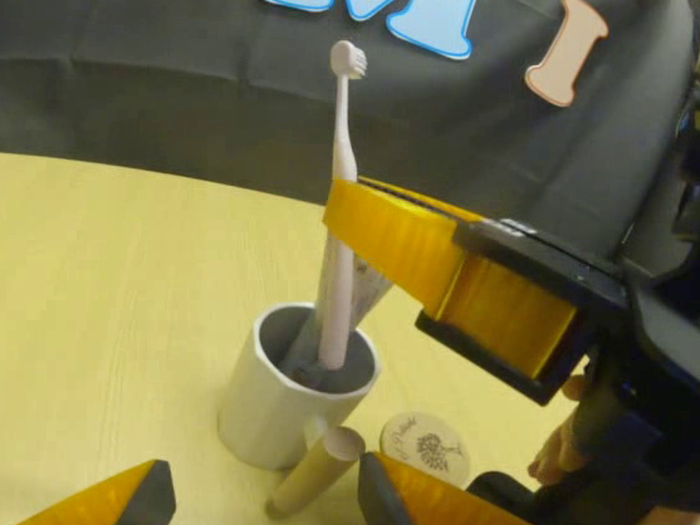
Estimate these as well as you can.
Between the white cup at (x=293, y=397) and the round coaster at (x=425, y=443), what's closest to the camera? white cup
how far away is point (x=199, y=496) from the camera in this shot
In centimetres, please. 21.7
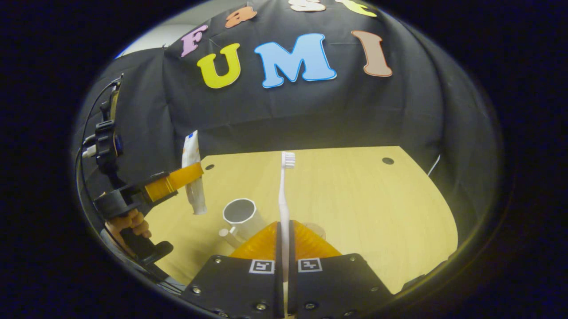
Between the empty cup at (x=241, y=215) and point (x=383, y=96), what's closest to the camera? empty cup at (x=241, y=215)
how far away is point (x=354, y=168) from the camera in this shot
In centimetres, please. 48.2
